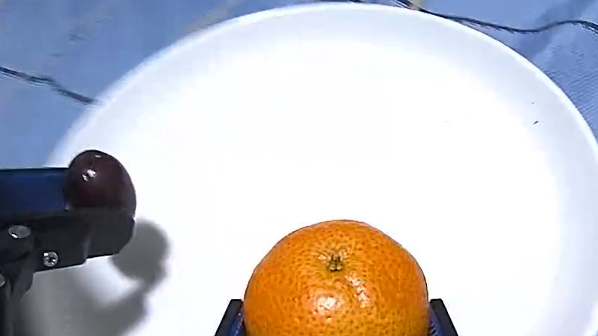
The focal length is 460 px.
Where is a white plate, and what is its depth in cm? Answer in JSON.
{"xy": [404, 121], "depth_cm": 23.5}
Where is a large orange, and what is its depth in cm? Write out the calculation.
Position in the image: (337, 298)
Edges: (244, 310), (428, 310)
Apparent size = 428 - 244 = 184 px
True size ≈ 4.5 cm
Distance = focal length · true size / apparent size = 460 · 4.5 / 184 = 11.2 cm
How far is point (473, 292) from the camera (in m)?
0.175
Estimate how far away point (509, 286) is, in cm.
17.2
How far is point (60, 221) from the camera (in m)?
0.128
